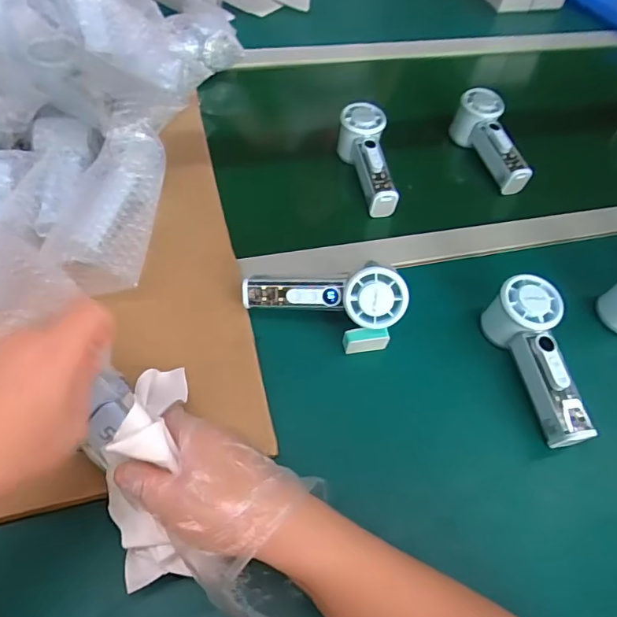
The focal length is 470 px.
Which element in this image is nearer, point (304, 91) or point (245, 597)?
point (245, 597)

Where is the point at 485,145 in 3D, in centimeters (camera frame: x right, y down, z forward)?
(23.3, -21.6, 62.2)

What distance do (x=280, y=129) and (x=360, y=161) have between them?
100.6 centimetres

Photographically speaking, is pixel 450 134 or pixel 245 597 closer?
pixel 245 597

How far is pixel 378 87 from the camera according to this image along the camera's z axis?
127.6 centimetres

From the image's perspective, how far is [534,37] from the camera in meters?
0.92

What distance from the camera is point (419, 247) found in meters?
0.56

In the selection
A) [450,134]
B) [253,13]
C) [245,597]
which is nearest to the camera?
[245,597]

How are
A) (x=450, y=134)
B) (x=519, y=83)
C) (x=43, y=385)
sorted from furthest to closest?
(x=519, y=83) → (x=450, y=134) → (x=43, y=385)

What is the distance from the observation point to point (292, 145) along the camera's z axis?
1.44 metres

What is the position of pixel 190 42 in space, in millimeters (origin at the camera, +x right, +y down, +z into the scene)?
(-170, -384, 680)

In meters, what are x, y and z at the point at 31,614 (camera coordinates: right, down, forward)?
(-0.189, 0.209, 0.323)

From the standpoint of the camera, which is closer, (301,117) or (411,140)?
(411,140)

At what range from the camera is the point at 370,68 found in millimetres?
1259

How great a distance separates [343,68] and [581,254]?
0.97m

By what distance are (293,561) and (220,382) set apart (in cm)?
17.6

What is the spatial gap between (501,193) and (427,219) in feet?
0.45

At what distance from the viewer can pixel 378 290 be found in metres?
0.42

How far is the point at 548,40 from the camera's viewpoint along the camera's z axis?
0.93 meters

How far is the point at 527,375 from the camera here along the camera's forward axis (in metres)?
0.43

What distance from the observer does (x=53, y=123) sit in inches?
20.06

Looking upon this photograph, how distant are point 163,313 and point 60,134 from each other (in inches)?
9.44

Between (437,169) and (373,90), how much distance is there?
2.280 feet
